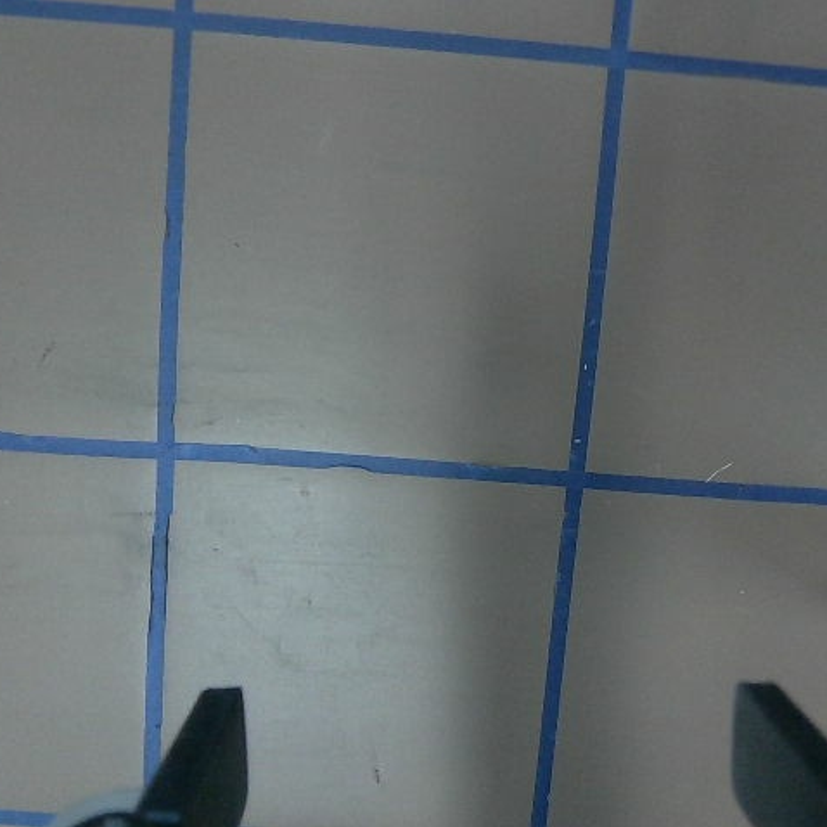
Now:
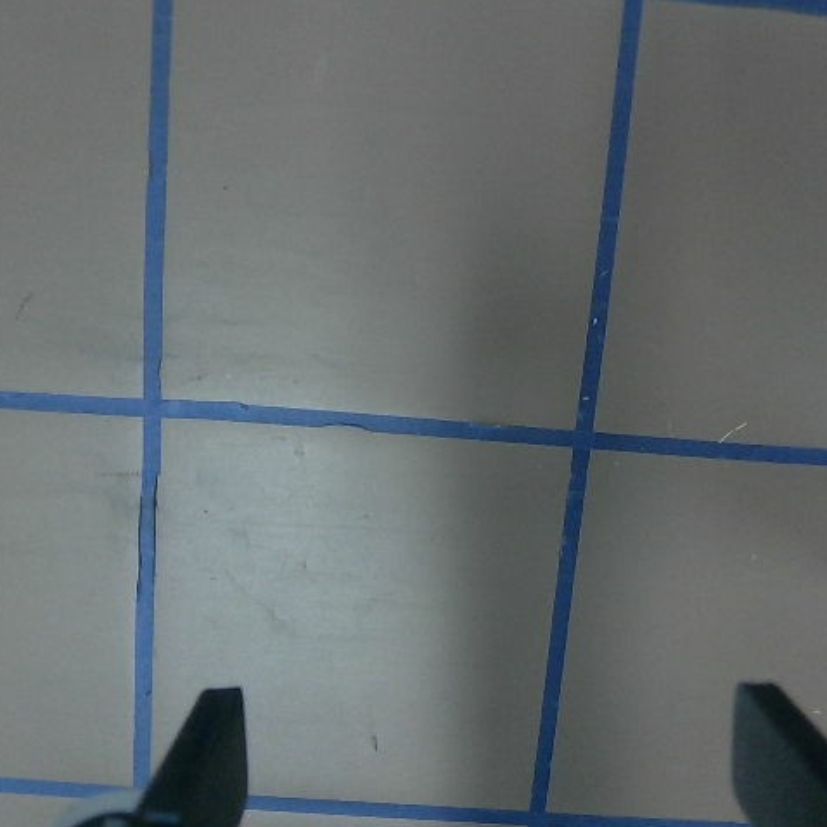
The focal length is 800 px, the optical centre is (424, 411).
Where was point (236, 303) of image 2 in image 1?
[246, 351]
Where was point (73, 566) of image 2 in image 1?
[87, 603]
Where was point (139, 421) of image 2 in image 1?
[152, 463]
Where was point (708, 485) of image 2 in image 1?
[696, 523]
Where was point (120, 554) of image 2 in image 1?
[132, 591]
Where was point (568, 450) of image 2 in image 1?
[561, 490]
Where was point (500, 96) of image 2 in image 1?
[494, 158]
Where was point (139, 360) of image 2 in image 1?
[153, 406]
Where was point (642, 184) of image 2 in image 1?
[628, 238]
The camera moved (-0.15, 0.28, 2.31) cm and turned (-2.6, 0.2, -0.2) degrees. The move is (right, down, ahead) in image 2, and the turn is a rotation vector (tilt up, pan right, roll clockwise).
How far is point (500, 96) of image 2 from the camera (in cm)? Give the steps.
Match in image 1: (494, 158)
Lens distortion: small
With the camera's turn undone = (494, 158) rotated by (2.6, -0.2, 0.2) degrees = (493, 118)
Shift in y = 118 − 96 = 22 px
Pixels from centre = 118 − 411 = -293 px
Depth = (focal length × move down − pixels from centre × move ahead) ÷ shift = (800 × 0.28 − (-293) × 2.31) ÷ 22 = (224 − (-676.83)) ÷ 22 = 900.83 ÷ 22 = 40.9 cm
